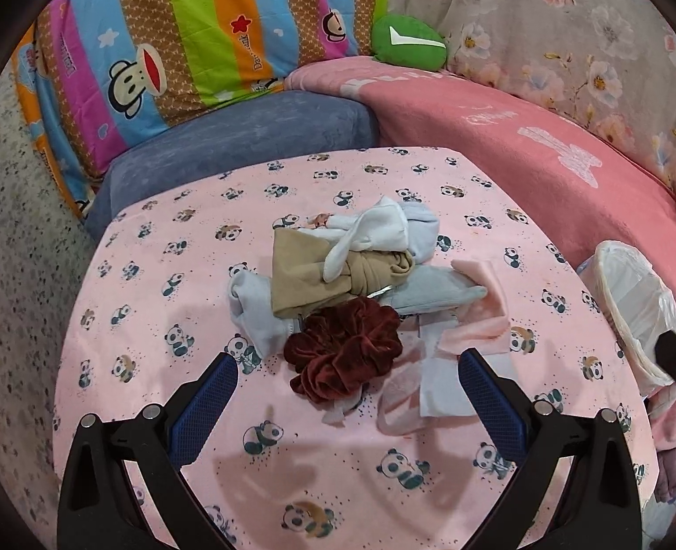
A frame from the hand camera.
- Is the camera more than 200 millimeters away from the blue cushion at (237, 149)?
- Yep.
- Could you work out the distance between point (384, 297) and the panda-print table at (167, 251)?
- Approximately 270 millimeters.
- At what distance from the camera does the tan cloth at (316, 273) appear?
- Approximately 178 millimeters.
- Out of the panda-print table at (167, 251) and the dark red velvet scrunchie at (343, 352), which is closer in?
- The dark red velvet scrunchie.
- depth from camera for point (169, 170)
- Approximately 436 millimeters.
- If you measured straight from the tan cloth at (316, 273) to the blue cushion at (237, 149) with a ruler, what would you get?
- Approximately 456 millimeters.
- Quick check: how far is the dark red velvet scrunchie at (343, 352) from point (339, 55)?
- Approximately 1157 millimeters.
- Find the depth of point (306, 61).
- Approximately 781 millimeters.
